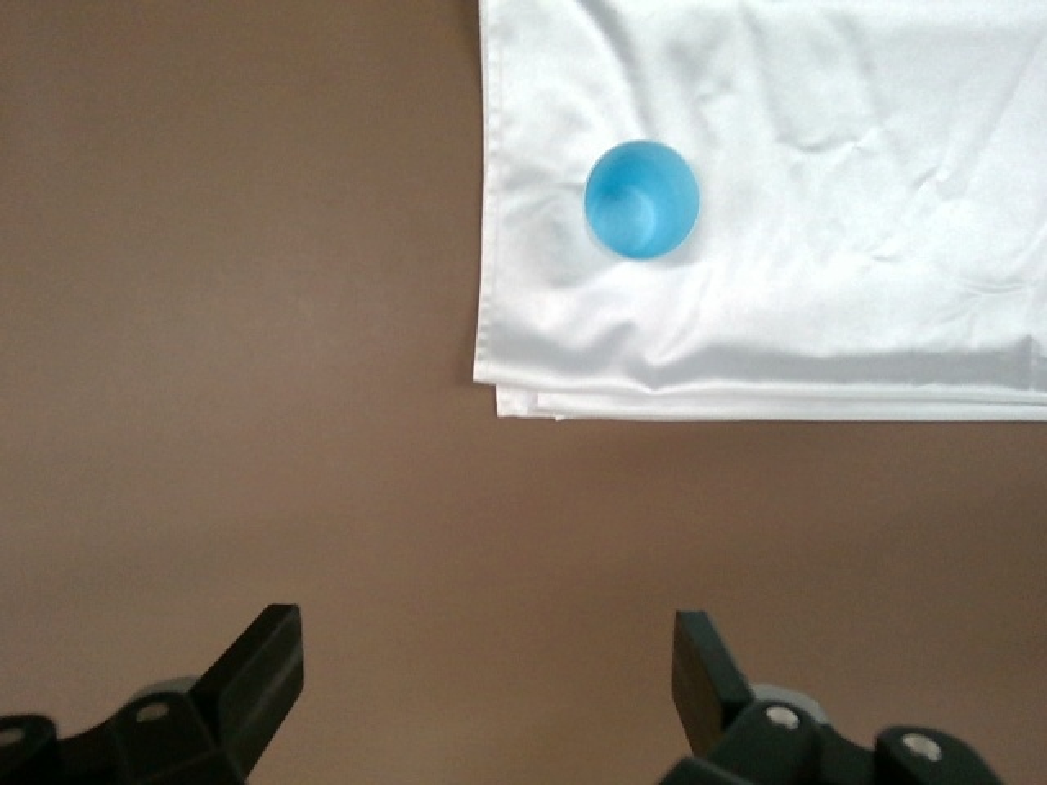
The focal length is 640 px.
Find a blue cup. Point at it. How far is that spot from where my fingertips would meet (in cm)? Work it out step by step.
Where the fingertips would meet: at (488, 639), depth ≈ 16.4 cm
Blue cup: at (642, 188), depth ≈ 46.3 cm
Forward = object depth − fingertip depth = 46.3 − 16.4 = 29.9 cm
Right of the fingertips ≈ 9.3 cm
Down from the fingertips ≈ -21.6 cm
Total distance = √(forward² + right² + down²) = √(29.9² + 9.3² + (-21.6)²) = 38.0 cm
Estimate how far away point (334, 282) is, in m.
0.495
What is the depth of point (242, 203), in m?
0.487
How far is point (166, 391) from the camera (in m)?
0.504
